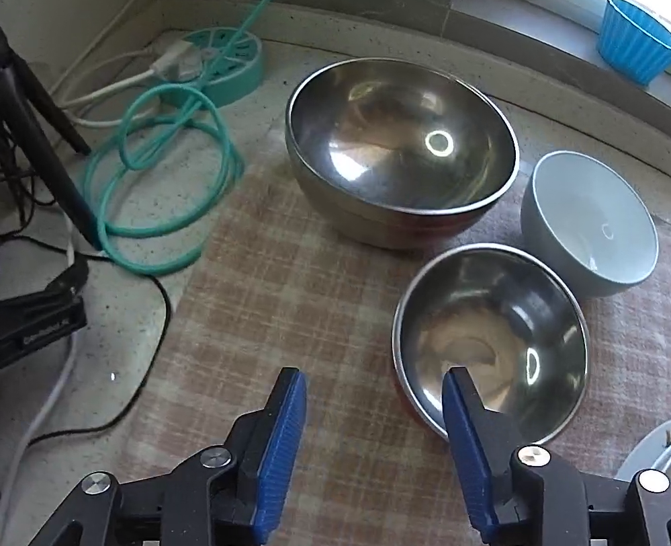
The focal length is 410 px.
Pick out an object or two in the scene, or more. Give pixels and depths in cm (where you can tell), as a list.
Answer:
- red-sided steel bowl (493, 329): 22.9 cm
- tripod (13, 93)
- teal hose (160, 175): 33.0 cm
- pale blue bowl (591, 221): 26.5 cm
- large steel bowl (401, 148): 27.0 cm

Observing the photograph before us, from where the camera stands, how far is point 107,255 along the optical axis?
29.1 cm

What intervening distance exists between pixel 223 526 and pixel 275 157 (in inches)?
10.37

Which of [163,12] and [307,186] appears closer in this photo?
[307,186]

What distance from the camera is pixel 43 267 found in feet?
0.92

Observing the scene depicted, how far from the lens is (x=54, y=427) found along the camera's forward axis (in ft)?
0.74

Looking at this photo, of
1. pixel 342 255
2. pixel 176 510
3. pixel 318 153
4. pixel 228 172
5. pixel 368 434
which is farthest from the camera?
pixel 228 172

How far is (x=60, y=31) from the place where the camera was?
288 millimetres

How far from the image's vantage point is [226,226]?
26.2 centimetres

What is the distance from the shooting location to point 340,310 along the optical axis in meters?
0.25

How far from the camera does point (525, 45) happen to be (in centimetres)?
36.0

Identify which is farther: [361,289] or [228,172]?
[228,172]

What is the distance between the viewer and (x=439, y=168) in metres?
0.27

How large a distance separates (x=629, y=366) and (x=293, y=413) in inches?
10.65

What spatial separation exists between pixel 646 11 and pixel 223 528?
615 millimetres

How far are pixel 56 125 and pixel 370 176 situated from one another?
0.864ft

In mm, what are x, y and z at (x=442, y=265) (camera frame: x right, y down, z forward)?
(55, -4, 207)

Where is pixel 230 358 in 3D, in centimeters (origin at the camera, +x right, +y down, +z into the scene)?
(-6.3, 5.0, 23.5)
